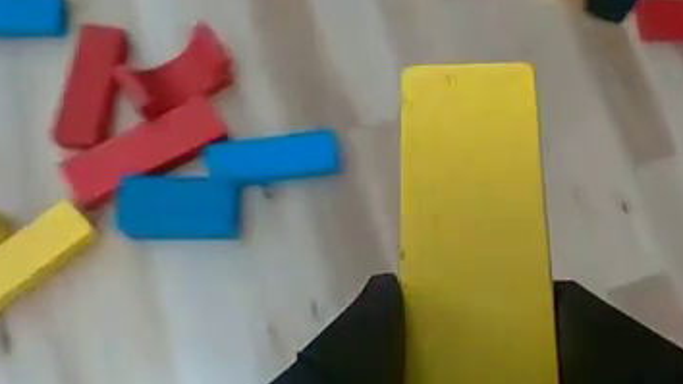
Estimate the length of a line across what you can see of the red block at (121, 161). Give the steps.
Physical span ≈ 8.9 cm
Edge pixels: (70, 188), (217, 114)
Span in the image = sqrt((217 - 70)^2 + (188 - 114)^2) = 165 px
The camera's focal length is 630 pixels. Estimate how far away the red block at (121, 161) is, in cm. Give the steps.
Depth = focal length * physical span / span in the image = 630 * 8.9 / 165 = 34.0 cm
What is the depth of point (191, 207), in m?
0.336
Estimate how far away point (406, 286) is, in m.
0.101
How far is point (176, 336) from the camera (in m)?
0.345
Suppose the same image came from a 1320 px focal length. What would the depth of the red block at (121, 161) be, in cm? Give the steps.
Depth = focal length * physical span / span in the image = 1320 * 8.9 / 165 = 71.2 cm
